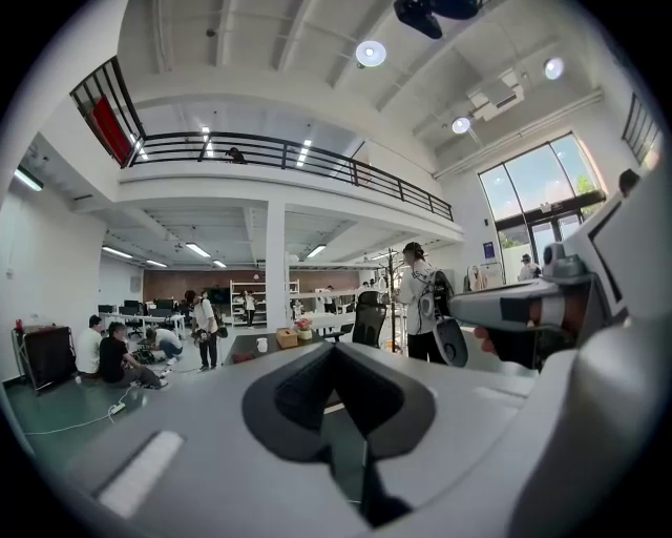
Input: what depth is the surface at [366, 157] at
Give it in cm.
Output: About 323.7 centimetres
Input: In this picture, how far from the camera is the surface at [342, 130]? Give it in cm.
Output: About 362.3 centimetres
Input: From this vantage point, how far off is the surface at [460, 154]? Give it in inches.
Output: About 144.7 inches
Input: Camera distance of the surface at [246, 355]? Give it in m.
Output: About 0.872 metres
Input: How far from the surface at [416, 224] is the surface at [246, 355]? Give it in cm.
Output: About 335.9 centimetres
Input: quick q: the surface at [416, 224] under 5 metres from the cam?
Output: Yes
